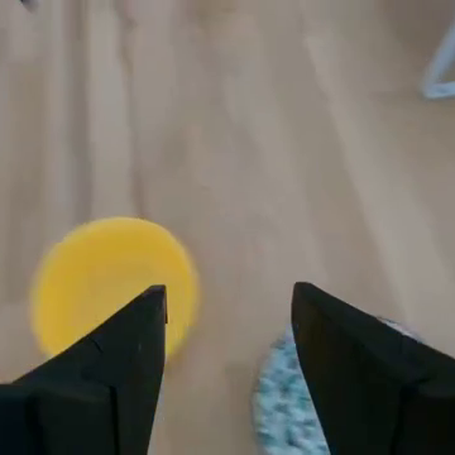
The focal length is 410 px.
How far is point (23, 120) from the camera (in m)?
0.424
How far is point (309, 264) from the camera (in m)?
0.333
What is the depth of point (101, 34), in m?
0.467
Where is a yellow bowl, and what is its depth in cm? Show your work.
Pixel: (118, 257)
Edges: (33, 286), (197, 288)
Span in pixels = √((197 - 33)² + (288 - 286)²) = 164 px
Real span ≈ 12.0 cm
Depth = focal length × real span / span in pixels = 410 × 12.0 / 164 = 30.0 cm
